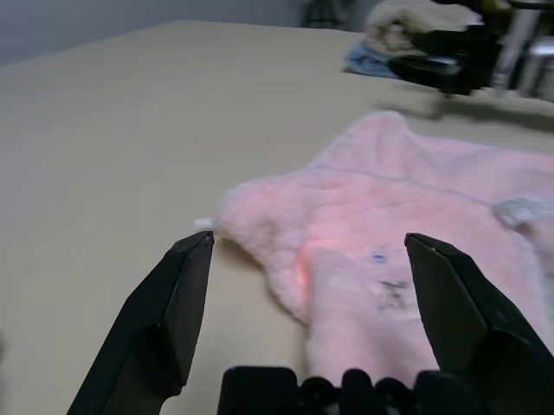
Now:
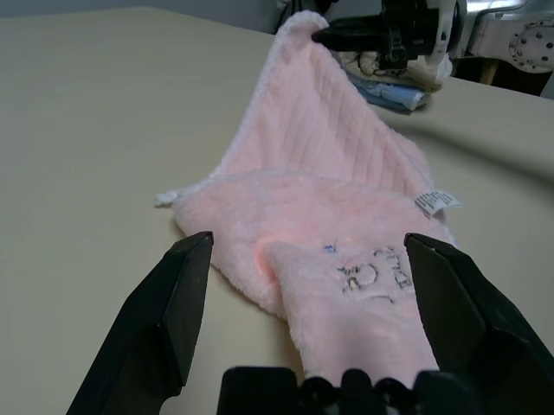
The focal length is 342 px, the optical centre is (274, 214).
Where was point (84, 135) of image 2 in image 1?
[131, 138]
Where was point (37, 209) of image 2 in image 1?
[98, 202]
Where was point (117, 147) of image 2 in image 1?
[160, 145]
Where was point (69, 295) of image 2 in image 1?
[129, 267]
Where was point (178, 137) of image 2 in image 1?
[213, 131]
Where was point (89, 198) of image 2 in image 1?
[139, 190]
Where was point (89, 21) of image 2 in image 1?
[128, 41]
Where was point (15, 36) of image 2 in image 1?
[69, 65]
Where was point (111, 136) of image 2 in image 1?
[154, 137]
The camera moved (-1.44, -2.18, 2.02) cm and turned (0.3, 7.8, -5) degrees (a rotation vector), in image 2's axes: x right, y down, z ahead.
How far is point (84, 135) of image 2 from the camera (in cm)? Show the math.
Match in image 1: (131, 138)
Lens distortion: small
Corrected for the turn = (131, 138) rotated by (-0.3, -7.8, 5) degrees = (81, 120)
Shift in y = 120 - 135 = -15 px
Pixels from centre = 120 - 214 = -94 px
Depth = (focal length * move down - pixels from centre * move ahead) / shift = (342 * (-2.18) - (-94) * 2.02) / (-15) = (-745.56 - (-189.88)) / (-15) = -555.68 / (-15) = 37.0 cm
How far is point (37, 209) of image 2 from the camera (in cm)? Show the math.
Match in image 1: (98, 202)
Lens distortion: small
Corrected for the turn = (98, 202) rotated by (-0.3, -7.8, 5) degrees = (36, 184)
Shift in y = 184 - 209 = -25 px
Pixels from centre = 184 - 214 = -30 px
Depth = (focal length * move down - pixels from centre * move ahead) / shift = (342 * (-2.18) - (-30) * 2.02) / (-25) = (-745.56 - (-60.6)) / (-25) = -684.96 / (-25) = 27.4 cm
